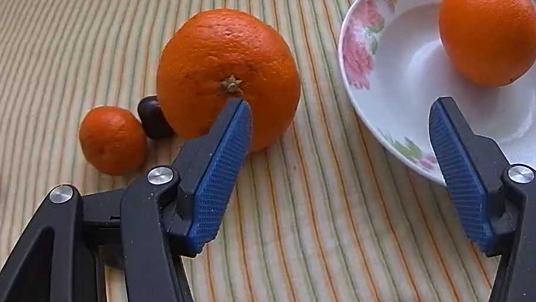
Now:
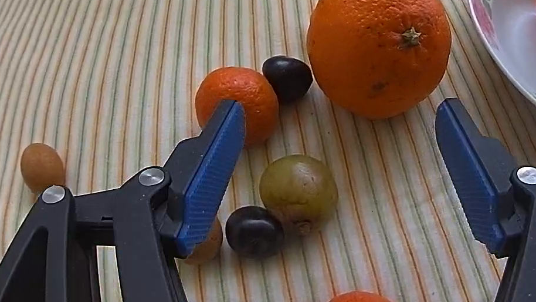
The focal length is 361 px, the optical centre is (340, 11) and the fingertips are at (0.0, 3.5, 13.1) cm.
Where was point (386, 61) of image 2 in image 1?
[206, 108]
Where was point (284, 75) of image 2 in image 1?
[152, 114]
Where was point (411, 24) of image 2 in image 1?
[231, 72]
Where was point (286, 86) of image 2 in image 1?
[154, 123]
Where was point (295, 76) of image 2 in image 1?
[161, 115]
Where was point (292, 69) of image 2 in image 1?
[157, 108]
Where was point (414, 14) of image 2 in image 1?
[233, 62]
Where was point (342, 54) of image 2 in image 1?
[172, 100]
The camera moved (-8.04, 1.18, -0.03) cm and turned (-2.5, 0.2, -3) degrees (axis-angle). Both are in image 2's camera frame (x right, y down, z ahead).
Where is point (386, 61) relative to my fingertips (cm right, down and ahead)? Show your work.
In image 1: (206, 108)
Lens distortion: large, but it mostly cancels out here
With the camera's turn undone = (206, 108) rotated by (2.5, -0.2, 3) degrees = (202, 84)
Disparity in x = 202 − 386 = -184 px
Pixels from centre = 202 − 340 = -138 px
Depth = (focal length × move right − pixels from centre × move ahead) ÷ disparity = (361 × (-8.04) − (-138) × (-0.03)) ÷ (-184) = (-2902.44 − 4.14) ÷ (-184) = -2906.58 ÷ (-184) = 15.8 cm
Right of the camera = (x − centre x) × depth ÷ focal length = (386 − 340) × 15.8 ÷ 361 = 2.0 cm
Down from the camera = (y − centre y) × depth ÷ focal length = (61 − 11) × 15.8 ÷ 361 = 2.2 cm
From the fingertips = (right, down, depth) − fingertips = (2.0, 2.2, 15.8) − (0.0, 3.5, 13.1) = (2.0, -1.3, 2.7) cm
Between the fingers? no
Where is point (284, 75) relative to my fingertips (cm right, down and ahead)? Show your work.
In image 1: (152, 114)
Lens distortion: too large to triangulate
Estimated depth ≈ 17.7 cm
Right of the camera = (x − centre x) × depth ÷ focal length = (284 − 340) × 17.7 ÷ 361 = -2.7 cm
Down from the camera = (y − centre y) × depth ÷ focal length = (75 − 11) × 17.7 ÷ 361 = 3.1 cm
From the fingertips = (right, down, depth) − fingertips = (-2.7, 3.1, 17.7) − (0.0, 3.5, 13.1) = (-2.7, -0.4, 4.6) cm
Between the fingers? no
